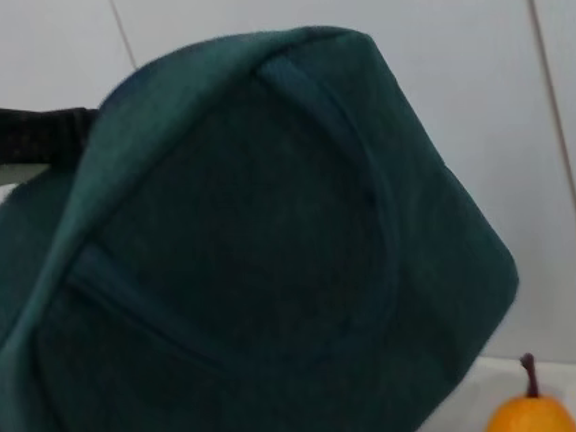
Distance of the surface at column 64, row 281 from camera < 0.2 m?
No
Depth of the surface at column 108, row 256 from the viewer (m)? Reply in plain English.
The surface at column 108, row 256 lies at roughly 0.299 m from the camera.
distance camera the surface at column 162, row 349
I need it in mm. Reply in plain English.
The surface at column 162, row 349 has a depth from the camera of 314 mm.
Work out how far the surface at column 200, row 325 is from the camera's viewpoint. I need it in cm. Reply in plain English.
The distance from the camera to the surface at column 200, row 325 is 31.8 cm.
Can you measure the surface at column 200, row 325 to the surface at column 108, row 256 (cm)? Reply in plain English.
The distance separating the surface at column 200, row 325 and the surface at column 108, row 256 is roughly 4.6 cm.
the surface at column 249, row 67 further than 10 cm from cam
Yes
